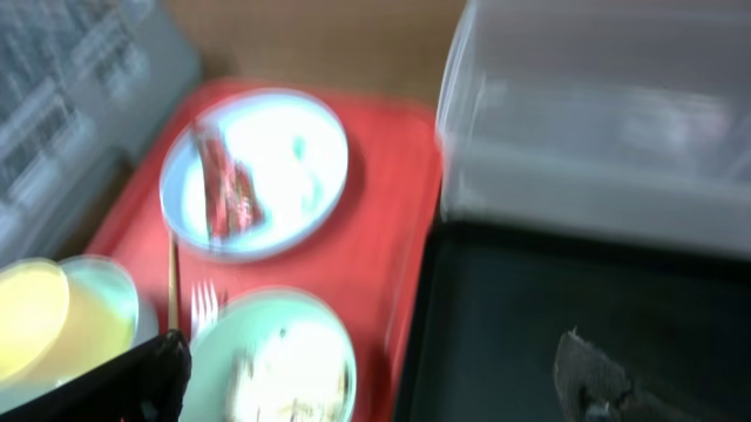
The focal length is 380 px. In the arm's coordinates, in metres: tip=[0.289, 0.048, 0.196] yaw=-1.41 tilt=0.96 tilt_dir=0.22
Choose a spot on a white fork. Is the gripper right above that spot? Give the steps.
White fork: at (204, 303)
Where the gripper would land: (396, 401)
Gap right in the picture ≈ -0.161 m
Gap up in the picture ≈ 0.076 m
Picture right, in the arm's axes = (cos(yaw), sin(yaw)) = (cos(-1.41), sin(-1.41)) = (0.160, -0.987)
Picture up, in the arm's axes = (-sin(yaw), cos(yaw)) = (0.987, 0.160)
Move = gap right × picture right + gap up × picture up = -0.161 × (0.160, -0.987) + 0.076 × (0.987, 0.160) = (0.049, 0.171) m
Goal = tip + move = (0.289, 0.048) + (0.049, 0.171) = (0.338, 0.219) m
Length of the move = √(0.049² + 0.171²) = 0.178 m
Lined up (within 0.02 m)? 0.178 ≥ 0.02, so no
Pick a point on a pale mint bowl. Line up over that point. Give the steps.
Pale mint bowl: at (256, 315)
Where the gripper would land: (396, 401)
Gap right in the picture ≈ -0.103 m
Gap up in the picture ≈ 0.057 m
Picture right, in the arm's axes = (cos(yaw), sin(yaw)) = (cos(-1.41), sin(-1.41)) = (0.160, -0.987)
Picture up, in the arm's axes = (-sin(yaw), cos(yaw)) = (0.987, 0.160)
Move = gap right × picture right + gap up × picture up = -0.103 × (0.160, -0.987) + 0.057 × (0.987, 0.160) = (0.040, 0.111) m
Goal = tip + move = (0.289, 0.048) + (0.040, 0.111) = (0.329, 0.159) m
Length of the move = √(0.040² + 0.111²) = 0.118 m
Lined up before the move (within 0.02 m)? 0.118 ≥ 0.02, so no
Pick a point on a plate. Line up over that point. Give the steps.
Plate: at (285, 138)
Where the gripper would land: (396, 401)
Gap right in the picture ≈ -0.110 m
Gap up in the picture ≈ 0.247 m
Picture right, in the arm's axes = (cos(yaw), sin(yaw)) = (cos(-1.41), sin(-1.41)) = (0.160, -0.987)
Picture up, in the arm's axes = (-sin(yaw), cos(yaw)) = (0.987, 0.160)
Move = gap right × picture right + gap up × picture up = -0.110 × (0.160, -0.987) + 0.247 × (0.987, 0.160) = (0.226, 0.148) m
Goal = tip + move = (0.289, 0.048) + (0.226, 0.148) = (0.515, 0.196) m
Length of the move = √(0.226² + 0.148²) = 0.270 m
Lined up before the move (within 0.02 m)? 0.270 ≥ 0.02, so no
